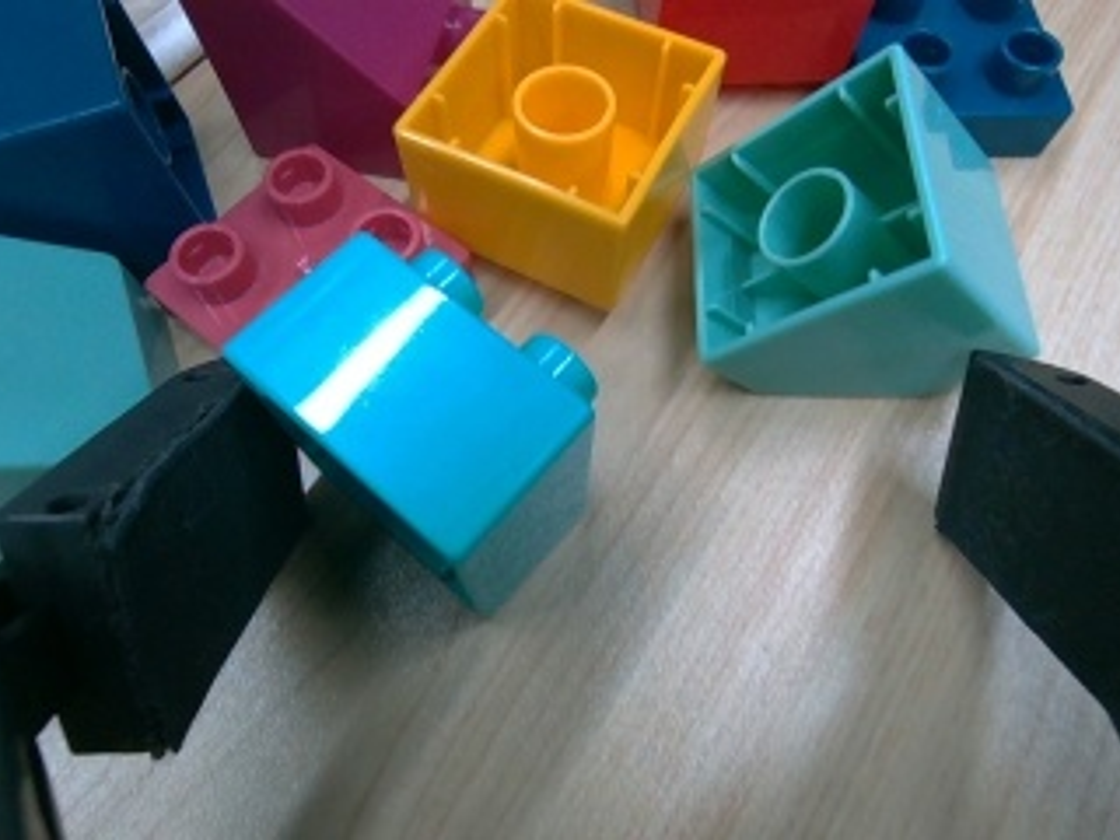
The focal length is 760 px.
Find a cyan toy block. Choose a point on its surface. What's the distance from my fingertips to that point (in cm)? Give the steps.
Where the fingertips would meet: pixel (607, 387), depth: about 10.8 cm
Cyan toy block: pixel (855, 306), depth: about 8.6 cm
Forward = object depth - fingertip depth = 8.6 - 10.8 = -2.2 cm
Right of the fingertips: about 2.7 cm
Down from the fingertips: about -0.8 cm
Total distance = sqrt(forward^2 + right^2 + down^2) = sqrt((-2.2)^2 + 2.7^2 + (-0.8)^2) = 3.6 cm
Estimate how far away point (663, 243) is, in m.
0.115
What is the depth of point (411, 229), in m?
0.099
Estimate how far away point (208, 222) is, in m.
0.099
